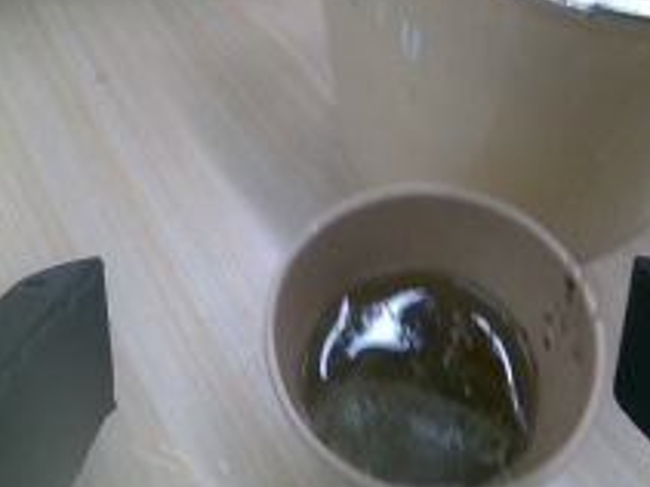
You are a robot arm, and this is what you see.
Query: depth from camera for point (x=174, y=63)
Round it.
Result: 12 inches from the camera.
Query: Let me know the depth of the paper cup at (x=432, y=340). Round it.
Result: Roughly 7 inches from the viewpoint.
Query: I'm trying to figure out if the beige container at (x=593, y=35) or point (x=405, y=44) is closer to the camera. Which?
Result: The beige container at (x=593, y=35), I think.
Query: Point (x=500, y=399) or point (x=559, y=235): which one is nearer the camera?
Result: Point (x=500, y=399) is the nearer one.
